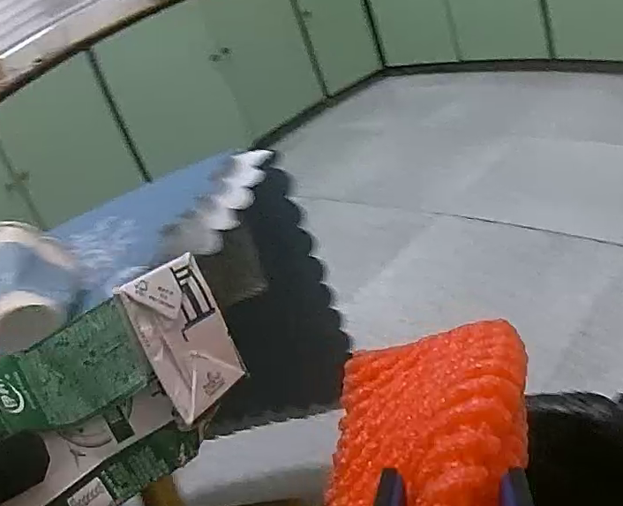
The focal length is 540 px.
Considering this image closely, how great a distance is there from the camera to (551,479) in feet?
1.272

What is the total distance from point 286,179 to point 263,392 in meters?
0.295

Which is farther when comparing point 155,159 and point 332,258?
point 155,159

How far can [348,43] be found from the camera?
243.2 cm

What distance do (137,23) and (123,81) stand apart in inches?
8.61

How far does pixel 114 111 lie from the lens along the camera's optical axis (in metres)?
1.810

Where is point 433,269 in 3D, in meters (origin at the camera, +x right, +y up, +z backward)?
(0.249, -0.033, -1.089)

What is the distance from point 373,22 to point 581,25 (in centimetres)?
104.3

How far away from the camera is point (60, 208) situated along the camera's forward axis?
174.2cm

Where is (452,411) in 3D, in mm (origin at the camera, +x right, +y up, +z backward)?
(32, -37, -119)

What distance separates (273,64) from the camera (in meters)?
2.188

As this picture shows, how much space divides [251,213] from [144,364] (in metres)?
0.388

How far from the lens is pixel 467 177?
4.550 ft

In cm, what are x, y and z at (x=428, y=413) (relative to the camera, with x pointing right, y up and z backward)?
(2.8, -3.9, -12.5)

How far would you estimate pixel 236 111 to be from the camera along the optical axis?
83.59 inches

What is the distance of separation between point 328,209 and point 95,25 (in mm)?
1219

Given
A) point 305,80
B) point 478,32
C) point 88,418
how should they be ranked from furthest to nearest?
1. point 305,80
2. point 478,32
3. point 88,418

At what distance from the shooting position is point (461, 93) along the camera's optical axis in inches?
79.56

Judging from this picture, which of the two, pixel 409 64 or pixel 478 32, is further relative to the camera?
pixel 409 64

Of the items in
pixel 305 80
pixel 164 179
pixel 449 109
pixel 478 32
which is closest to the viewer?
pixel 164 179

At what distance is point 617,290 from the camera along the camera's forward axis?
0.834 m

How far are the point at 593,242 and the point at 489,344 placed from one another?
0.972 m

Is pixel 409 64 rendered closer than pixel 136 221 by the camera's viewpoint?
No
